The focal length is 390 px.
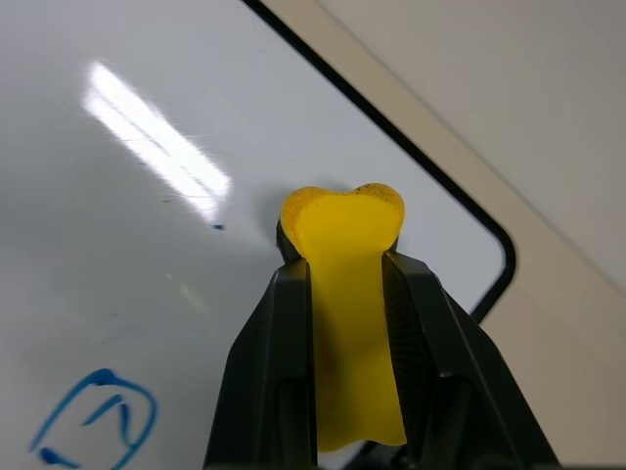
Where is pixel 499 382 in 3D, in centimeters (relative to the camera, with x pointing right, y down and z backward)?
(3.1, 2.4, -6.2)

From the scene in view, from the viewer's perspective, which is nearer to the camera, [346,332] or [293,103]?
[346,332]

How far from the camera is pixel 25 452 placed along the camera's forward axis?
113mm

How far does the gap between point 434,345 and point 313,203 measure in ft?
0.170

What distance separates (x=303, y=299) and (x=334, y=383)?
3.0cm

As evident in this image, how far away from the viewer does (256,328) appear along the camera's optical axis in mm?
72

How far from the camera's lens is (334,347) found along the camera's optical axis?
0.316ft

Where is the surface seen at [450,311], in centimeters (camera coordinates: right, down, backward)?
(2.6, 1.4, -7.1)

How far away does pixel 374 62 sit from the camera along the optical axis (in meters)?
0.148

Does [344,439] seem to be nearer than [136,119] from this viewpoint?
Yes

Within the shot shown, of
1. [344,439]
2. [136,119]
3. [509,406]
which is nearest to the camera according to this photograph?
[509,406]

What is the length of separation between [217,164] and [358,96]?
0.058 meters

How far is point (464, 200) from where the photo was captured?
0.481 ft

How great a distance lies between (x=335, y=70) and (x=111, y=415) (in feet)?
0.456

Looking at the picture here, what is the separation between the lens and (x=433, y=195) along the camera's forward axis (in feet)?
0.450

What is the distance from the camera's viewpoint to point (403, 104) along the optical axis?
14.8 centimetres

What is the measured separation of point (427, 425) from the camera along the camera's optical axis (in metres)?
0.067
